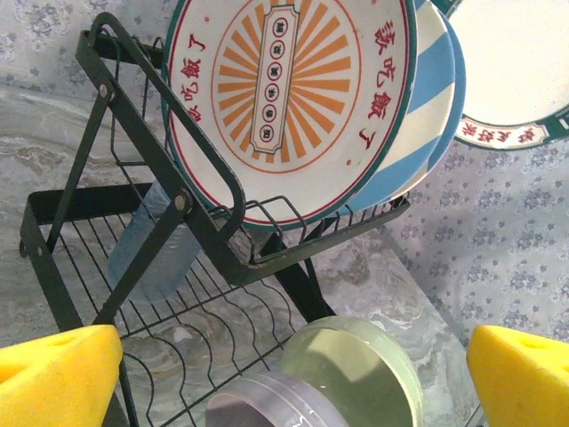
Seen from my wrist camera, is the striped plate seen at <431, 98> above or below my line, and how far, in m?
0.040 metres up
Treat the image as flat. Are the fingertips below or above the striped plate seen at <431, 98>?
Below
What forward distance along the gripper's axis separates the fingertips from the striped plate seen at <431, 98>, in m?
Roughly 0.191 metres
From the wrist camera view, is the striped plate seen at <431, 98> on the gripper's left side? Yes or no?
No
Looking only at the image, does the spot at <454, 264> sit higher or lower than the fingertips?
Higher
